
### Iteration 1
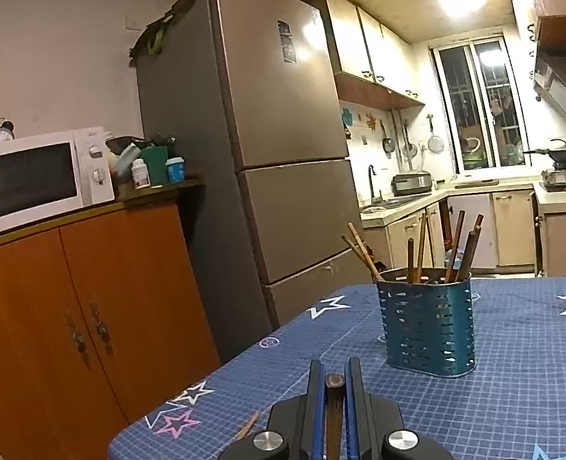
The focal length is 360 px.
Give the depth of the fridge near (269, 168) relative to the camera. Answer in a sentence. In camera coordinates, the fridge near (269, 168) has a depth of 43.7 in.

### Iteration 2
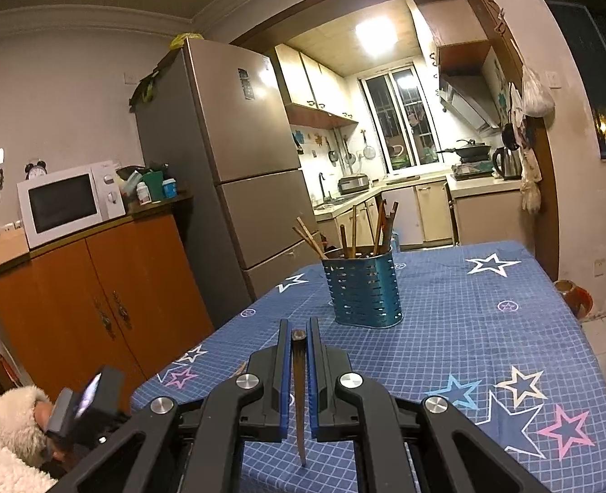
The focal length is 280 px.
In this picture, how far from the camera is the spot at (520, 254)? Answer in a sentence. The camera is separated from the spot at (520, 254) by 22.4 in.

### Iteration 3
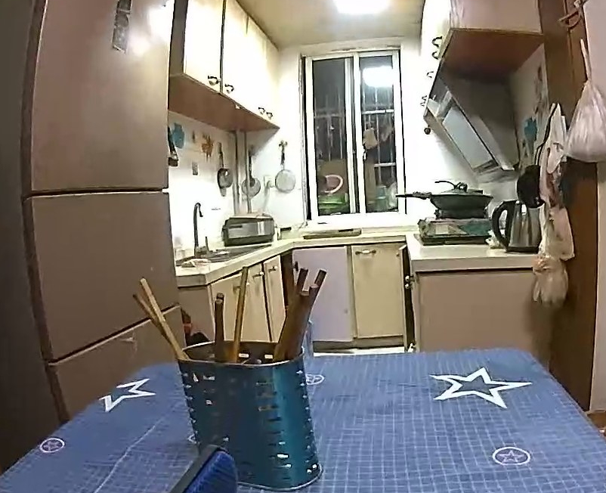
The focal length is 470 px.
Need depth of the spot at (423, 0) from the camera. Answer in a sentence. In this image, the depth of the spot at (423, 0) is roughly 104.3 in.
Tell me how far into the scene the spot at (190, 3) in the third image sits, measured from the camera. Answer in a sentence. The spot at (190, 3) in the third image lies at roughly 78.3 in from the camera.
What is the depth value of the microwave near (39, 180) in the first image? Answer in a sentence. Looking through the camera, the microwave near (39, 180) in the first image is about 33.3 in away.
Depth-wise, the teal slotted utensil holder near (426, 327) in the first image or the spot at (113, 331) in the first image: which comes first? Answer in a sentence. In the comparison between the teal slotted utensil holder near (426, 327) in the first image and the spot at (113, 331) in the first image, the closer to the camera is the teal slotted utensil holder near (426, 327) in the first image.
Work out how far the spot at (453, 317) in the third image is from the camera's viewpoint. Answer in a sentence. Along the camera's viewing axis, the spot at (453, 317) in the third image is 64.2 in out.
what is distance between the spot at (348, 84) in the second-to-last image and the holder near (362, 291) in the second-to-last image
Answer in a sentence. Between the spot at (348, 84) in the second-to-last image and the holder near (362, 291) in the second-to-last image, the distance is 140.2 in.
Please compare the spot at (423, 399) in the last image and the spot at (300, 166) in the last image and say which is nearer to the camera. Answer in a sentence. Between the spot at (423, 399) in the last image and the spot at (300, 166) in the last image, the one closer to the camera is the spot at (423, 399) in the last image.
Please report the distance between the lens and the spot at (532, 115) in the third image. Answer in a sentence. The spot at (532, 115) in the third image sits 71.4 in from the camera.
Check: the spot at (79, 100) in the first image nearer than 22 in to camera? No
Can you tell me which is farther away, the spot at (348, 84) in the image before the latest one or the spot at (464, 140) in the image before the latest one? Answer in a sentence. Measured from the camera, the farther of the spot at (348, 84) in the image before the latest one and the spot at (464, 140) in the image before the latest one is the spot at (348, 84) in the image before the latest one.
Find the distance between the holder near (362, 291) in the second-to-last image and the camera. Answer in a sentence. From the lens, the holder near (362, 291) in the second-to-last image is about 19.5 in away.
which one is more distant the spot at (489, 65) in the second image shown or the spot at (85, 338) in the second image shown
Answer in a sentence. Of the spot at (489, 65) in the second image shown and the spot at (85, 338) in the second image shown, the one sitting further away is the spot at (489, 65) in the second image shown.
